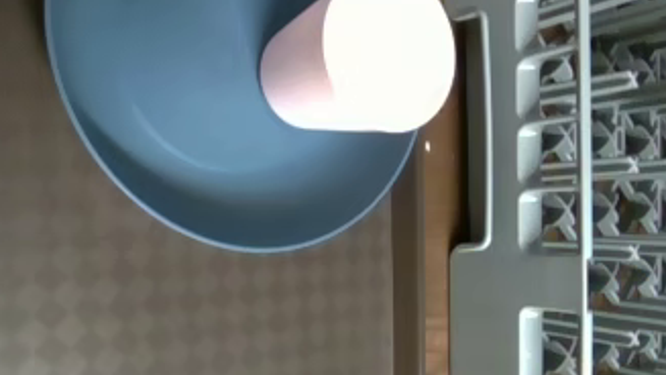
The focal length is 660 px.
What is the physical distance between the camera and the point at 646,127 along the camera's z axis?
0.557 meters

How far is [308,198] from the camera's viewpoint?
359mm

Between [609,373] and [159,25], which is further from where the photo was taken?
[609,373]

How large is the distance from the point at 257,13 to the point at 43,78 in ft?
0.398

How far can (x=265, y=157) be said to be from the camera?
14.54 inches

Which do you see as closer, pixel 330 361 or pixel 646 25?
pixel 330 361

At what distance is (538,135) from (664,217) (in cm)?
23.4

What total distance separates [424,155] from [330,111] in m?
0.140

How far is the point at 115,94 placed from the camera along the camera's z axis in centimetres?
32.3

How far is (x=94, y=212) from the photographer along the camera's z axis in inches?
12.51

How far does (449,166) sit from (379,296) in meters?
0.103

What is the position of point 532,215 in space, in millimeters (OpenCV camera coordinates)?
(120, 17, 405)

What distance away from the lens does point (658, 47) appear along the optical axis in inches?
22.15

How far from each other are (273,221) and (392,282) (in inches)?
4.38

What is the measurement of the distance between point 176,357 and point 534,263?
214 mm

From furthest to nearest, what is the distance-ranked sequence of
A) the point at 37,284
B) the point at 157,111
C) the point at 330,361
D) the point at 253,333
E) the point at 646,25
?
the point at 646,25 → the point at 330,361 → the point at 253,333 → the point at 157,111 → the point at 37,284

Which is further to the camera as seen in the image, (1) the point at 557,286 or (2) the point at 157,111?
(1) the point at 557,286

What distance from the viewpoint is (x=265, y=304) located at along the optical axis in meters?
0.368

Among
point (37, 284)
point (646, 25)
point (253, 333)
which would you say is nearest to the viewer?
point (37, 284)

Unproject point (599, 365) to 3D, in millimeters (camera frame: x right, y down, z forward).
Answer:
(210, 141, 522)

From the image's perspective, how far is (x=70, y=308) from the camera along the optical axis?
1.012 ft

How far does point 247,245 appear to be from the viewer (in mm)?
311

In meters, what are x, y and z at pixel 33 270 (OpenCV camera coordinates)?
(-0.140, 0.039, 0.300)
